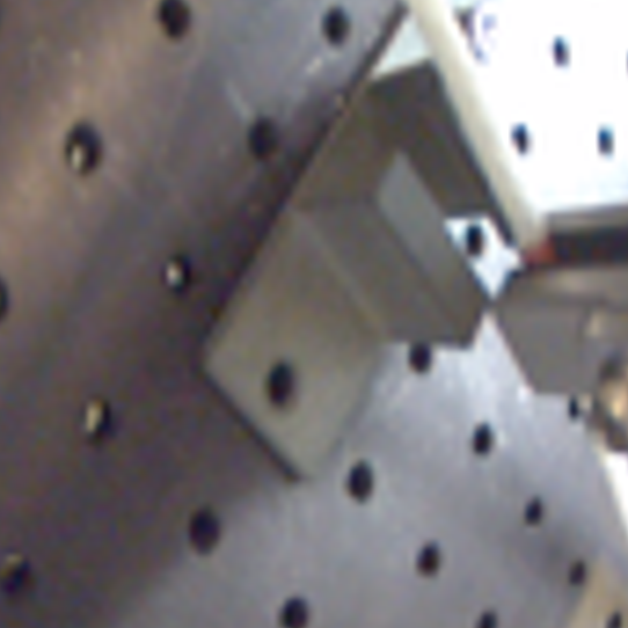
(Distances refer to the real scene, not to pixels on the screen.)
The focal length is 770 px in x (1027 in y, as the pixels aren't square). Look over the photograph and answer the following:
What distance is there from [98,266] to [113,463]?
0.02 m

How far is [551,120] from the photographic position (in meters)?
0.18

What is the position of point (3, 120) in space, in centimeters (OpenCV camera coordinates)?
(-4.8, -2.2, 11.0)

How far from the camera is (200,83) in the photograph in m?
0.13

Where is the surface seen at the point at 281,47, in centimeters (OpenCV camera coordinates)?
(-0.6, -3.6, 13.5)

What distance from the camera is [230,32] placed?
0.13 metres

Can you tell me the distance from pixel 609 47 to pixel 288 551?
0.13m

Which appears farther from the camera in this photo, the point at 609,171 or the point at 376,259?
the point at 609,171

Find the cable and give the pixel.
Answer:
(419, 3)

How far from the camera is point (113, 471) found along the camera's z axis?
122 mm

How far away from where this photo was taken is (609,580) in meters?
0.20

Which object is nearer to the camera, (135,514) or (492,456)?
(135,514)

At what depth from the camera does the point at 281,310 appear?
0.13m

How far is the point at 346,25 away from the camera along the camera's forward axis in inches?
5.69

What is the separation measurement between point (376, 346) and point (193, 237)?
0.04 m

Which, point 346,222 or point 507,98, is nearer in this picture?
point 346,222

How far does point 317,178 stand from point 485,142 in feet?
0.10

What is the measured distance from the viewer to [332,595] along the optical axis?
146 millimetres
